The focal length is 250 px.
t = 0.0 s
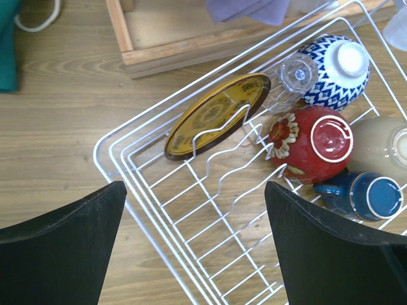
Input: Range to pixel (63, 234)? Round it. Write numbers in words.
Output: Nine centimetres.
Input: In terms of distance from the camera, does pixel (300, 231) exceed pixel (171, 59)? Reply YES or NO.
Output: NO.
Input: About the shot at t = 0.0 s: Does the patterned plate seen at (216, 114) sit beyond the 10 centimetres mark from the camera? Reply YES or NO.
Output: YES.
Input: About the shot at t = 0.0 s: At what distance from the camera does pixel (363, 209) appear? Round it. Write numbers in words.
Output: Twenty-nine centimetres.
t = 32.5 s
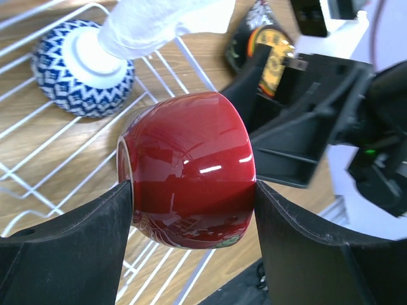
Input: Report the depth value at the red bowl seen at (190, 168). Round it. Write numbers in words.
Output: Thirteen centimetres.
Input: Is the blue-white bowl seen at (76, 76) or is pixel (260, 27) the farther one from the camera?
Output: Pixel (260, 27).
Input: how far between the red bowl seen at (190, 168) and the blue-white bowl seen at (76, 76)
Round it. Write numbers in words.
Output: Twenty centimetres.
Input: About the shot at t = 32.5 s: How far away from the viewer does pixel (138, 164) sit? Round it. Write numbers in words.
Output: Fourteen centimetres.
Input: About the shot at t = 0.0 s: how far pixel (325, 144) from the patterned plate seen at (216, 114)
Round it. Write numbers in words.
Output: Fourteen centimetres.
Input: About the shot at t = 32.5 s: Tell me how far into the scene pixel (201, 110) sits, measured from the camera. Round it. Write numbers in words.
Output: Fifteen centimetres.
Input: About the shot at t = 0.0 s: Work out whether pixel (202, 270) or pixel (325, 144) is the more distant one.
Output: Pixel (202, 270).
